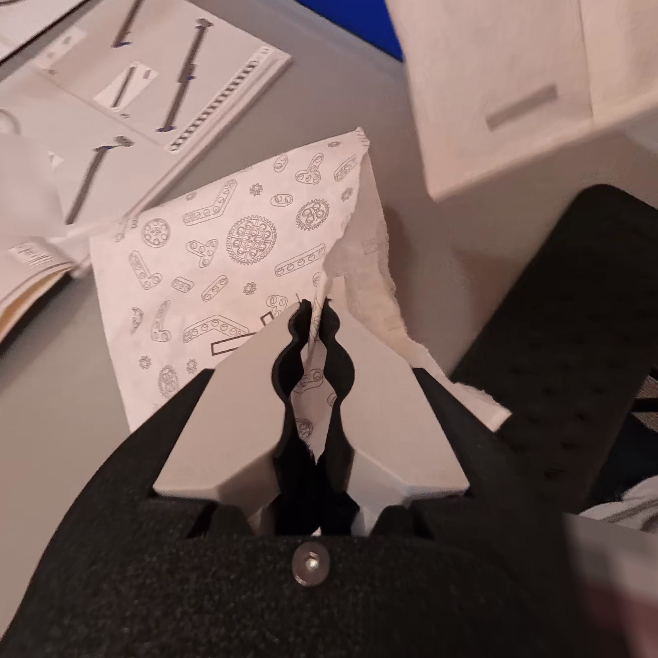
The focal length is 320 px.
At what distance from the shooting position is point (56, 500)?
0.193 m

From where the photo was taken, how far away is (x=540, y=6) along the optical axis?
95 mm

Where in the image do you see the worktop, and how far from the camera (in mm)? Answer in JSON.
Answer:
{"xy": [17, 435], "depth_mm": 203}

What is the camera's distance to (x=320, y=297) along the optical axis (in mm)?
137

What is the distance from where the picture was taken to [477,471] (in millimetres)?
68

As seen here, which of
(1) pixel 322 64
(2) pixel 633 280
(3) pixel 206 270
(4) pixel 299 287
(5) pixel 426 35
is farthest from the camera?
(1) pixel 322 64

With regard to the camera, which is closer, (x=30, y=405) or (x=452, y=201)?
(x=30, y=405)

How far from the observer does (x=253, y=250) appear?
0.186 metres

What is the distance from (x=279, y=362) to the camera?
97 mm

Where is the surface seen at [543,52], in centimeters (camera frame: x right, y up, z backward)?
(6.2, 8.0, -9.9)

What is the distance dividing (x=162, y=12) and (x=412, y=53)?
1.158ft

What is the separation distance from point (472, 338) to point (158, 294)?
0.217 meters

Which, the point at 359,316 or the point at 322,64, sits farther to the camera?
the point at 322,64

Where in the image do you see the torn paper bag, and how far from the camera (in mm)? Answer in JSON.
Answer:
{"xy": [223, 257], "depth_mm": 191}

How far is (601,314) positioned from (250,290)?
23.4 cm

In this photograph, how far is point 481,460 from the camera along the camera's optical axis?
0.231 feet

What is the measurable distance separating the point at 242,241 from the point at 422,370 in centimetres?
13.9

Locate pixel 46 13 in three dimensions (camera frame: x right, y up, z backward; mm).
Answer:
(-275, 305, -311)

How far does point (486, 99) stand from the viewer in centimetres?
10.9
